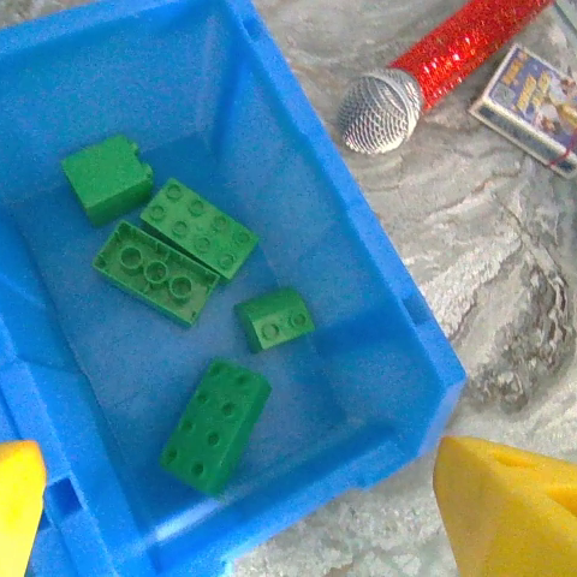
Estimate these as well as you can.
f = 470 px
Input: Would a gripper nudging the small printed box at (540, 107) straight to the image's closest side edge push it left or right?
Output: right
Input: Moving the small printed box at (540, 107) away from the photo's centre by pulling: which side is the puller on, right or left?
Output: right
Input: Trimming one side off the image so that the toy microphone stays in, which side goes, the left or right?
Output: left
